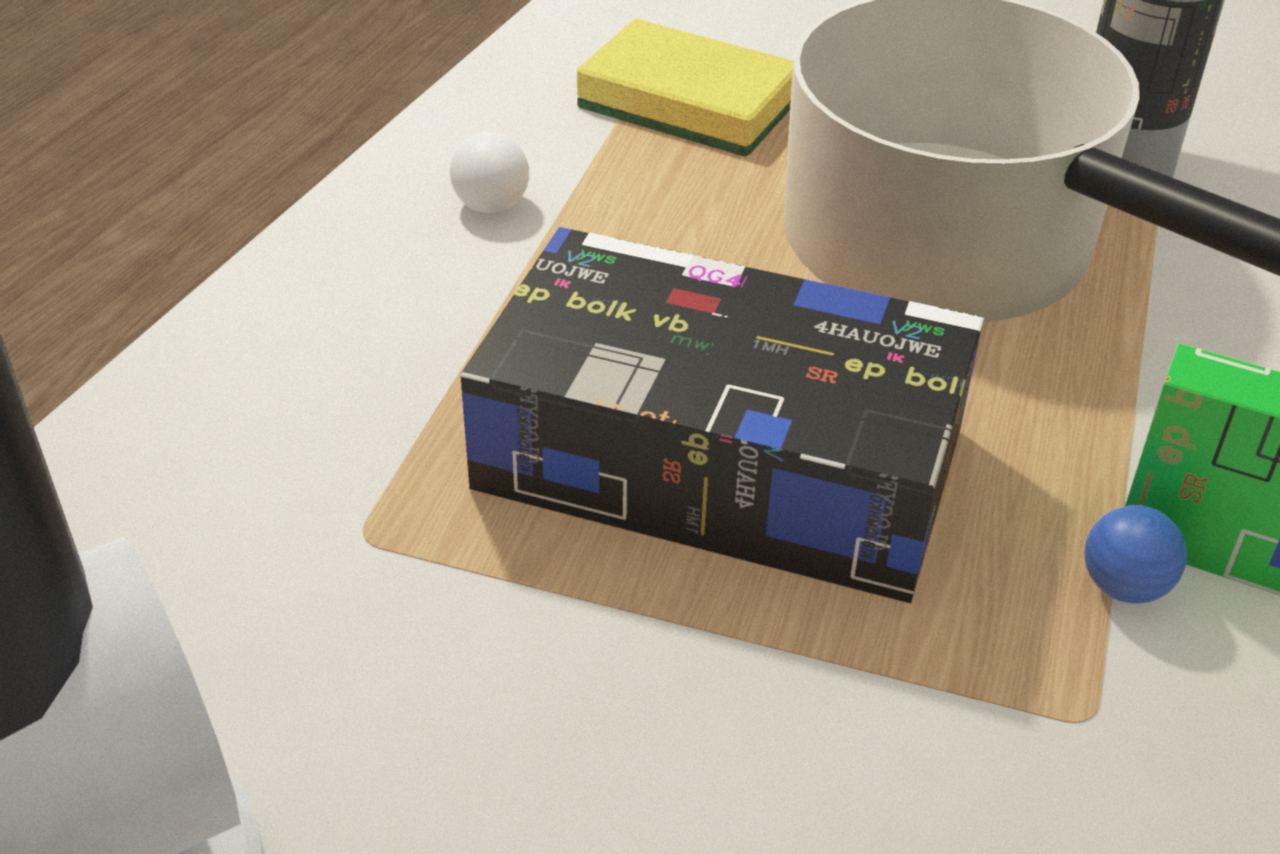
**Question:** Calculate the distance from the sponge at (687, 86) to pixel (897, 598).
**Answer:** about 37.7 cm

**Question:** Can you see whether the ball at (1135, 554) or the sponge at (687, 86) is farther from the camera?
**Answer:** the sponge

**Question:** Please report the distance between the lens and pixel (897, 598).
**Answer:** about 63.7 cm

